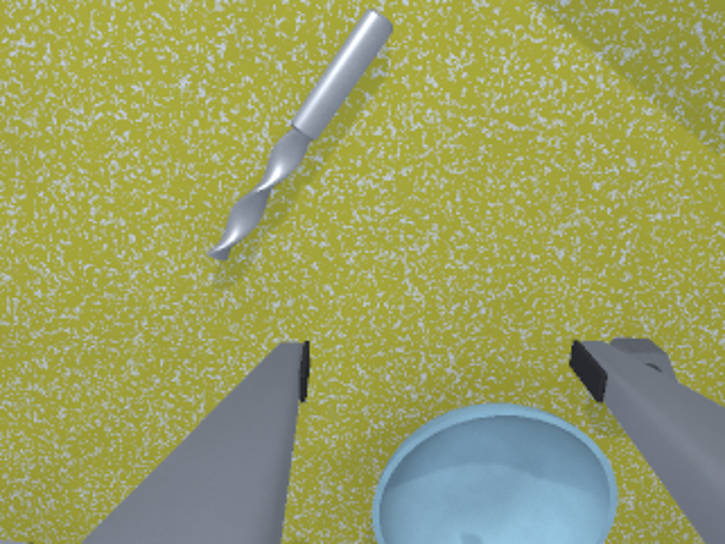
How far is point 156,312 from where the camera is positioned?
0.709 ft

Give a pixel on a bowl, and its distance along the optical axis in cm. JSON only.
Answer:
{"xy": [493, 504], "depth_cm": 25.5}

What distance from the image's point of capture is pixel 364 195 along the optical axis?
0.202 metres

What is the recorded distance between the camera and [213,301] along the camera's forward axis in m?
0.215

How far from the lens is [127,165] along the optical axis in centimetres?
19.3

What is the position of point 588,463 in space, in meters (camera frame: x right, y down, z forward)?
(0.097, 0.083, 0.232)

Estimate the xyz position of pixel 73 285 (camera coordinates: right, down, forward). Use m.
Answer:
(-0.122, 0.005, 0.210)

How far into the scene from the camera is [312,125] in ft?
0.593

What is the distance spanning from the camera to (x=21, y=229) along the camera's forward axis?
0.657ft

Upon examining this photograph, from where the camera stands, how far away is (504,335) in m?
0.228

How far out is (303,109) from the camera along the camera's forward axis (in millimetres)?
180
